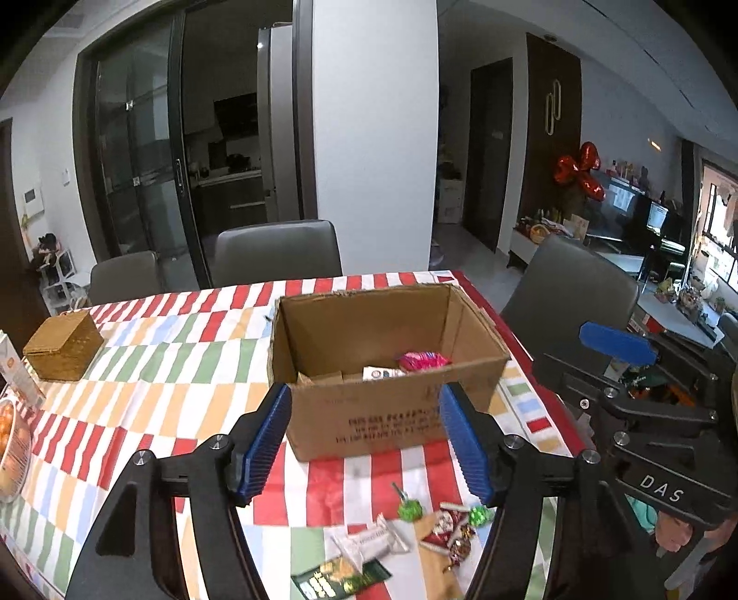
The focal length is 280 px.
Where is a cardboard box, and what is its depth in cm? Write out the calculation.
Position in the image: (326, 338)
Endpoints: (380, 289), (397, 448)
Apparent span = sqrt((397 - 380)^2 + (448 - 289)^2) = 160 px
Real span ≈ 19.5 cm
Depth = focal length * real span / apparent span = 280 * 19.5 / 160 = 34.1 cm
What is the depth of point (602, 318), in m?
0.535
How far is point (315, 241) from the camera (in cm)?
76.5
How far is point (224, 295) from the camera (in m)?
0.631
